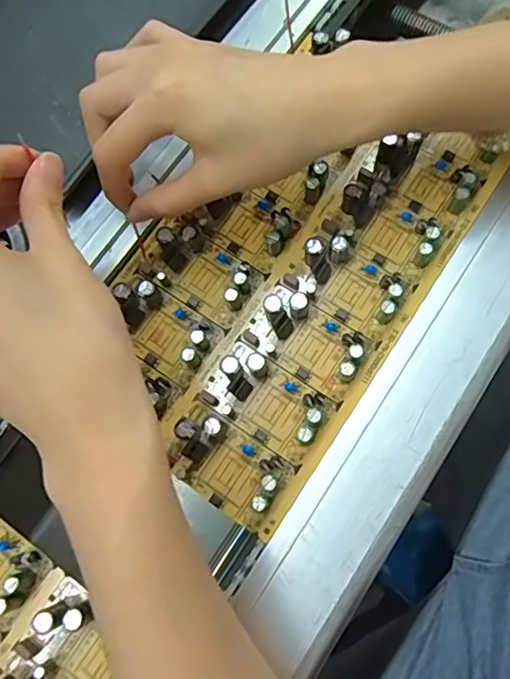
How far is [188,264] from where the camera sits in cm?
30.7

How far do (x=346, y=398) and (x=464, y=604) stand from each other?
0.292 metres

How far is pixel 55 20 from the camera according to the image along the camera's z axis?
0.315m

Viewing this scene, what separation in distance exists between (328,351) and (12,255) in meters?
0.163

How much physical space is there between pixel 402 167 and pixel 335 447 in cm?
16.4

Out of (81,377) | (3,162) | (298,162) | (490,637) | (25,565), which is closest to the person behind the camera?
(81,377)

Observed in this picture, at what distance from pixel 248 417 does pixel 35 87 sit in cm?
22.4

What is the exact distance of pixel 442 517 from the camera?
50.5 cm

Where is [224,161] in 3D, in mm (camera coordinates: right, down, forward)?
(-13, -76, 229)

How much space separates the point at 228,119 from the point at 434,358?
151 millimetres

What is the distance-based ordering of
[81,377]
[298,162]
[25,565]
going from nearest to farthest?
[81,377] → [298,162] → [25,565]

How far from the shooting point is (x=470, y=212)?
0.978 ft

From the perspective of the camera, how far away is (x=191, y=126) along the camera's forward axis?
222 mm

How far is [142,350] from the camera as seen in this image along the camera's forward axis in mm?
295

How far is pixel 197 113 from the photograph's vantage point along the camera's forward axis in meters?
0.219

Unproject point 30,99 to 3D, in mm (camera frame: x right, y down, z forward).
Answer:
(-129, -138, 310)

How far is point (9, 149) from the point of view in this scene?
0.207 metres

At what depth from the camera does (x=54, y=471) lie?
0.635ft

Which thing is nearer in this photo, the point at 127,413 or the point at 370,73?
the point at 127,413

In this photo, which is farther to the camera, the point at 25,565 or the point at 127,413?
the point at 25,565

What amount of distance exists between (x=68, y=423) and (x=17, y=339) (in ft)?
0.104

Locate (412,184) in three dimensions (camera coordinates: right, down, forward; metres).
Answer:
(0.090, -0.089, 0.306)

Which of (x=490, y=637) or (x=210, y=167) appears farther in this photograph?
(x=490, y=637)
